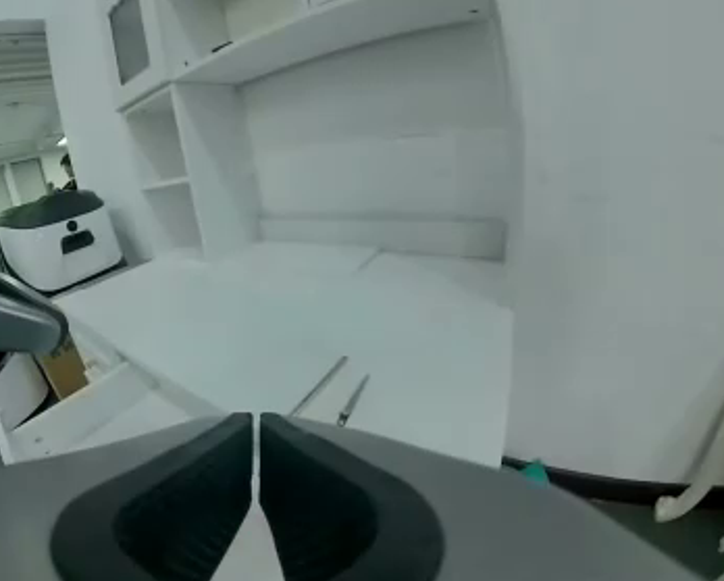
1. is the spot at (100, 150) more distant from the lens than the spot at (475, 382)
Yes
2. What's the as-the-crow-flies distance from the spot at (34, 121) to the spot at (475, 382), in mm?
5557 millimetres
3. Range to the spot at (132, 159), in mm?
738 millimetres
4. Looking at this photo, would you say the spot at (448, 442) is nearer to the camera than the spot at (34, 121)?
Yes
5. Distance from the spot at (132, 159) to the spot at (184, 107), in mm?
307 millimetres
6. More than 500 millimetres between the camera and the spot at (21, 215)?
Yes
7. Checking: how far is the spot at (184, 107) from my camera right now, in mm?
610 millimetres
